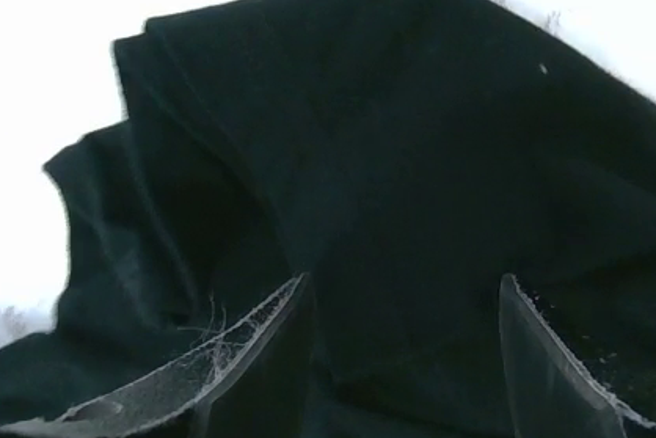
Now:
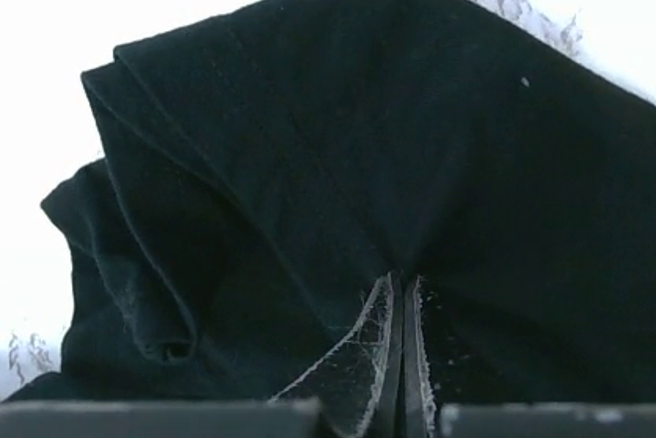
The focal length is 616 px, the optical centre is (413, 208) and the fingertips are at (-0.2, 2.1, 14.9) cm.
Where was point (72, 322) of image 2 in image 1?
[67, 286]
